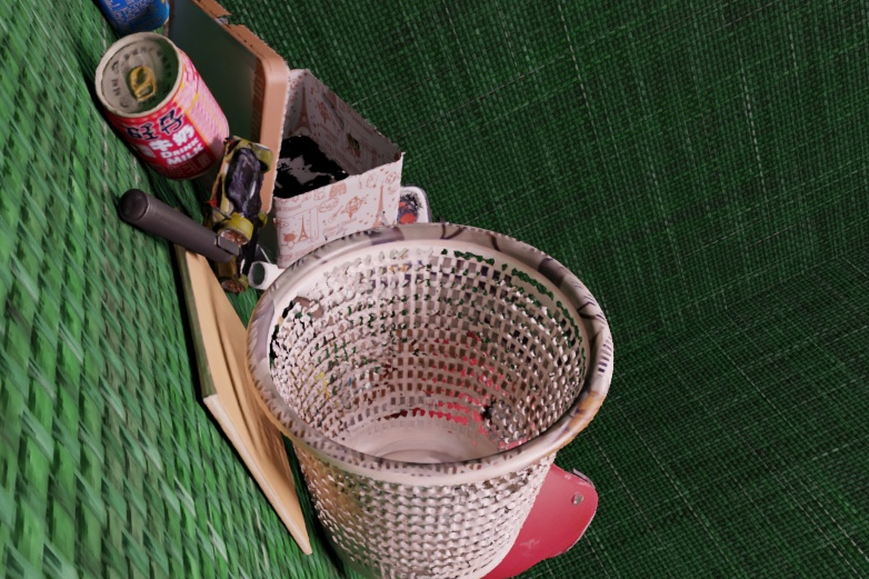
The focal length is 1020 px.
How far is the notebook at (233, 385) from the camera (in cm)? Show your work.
Edges: (200, 257), (299, 547)
Actual size ≈ 20.3 cm
Apparent size = √((299 - 200)² + (547 - 257)²) = 306 px
Distance from the camera = focal length · actual size / apparent size = 1020 · 20.3 / 306 = 67.7 cm
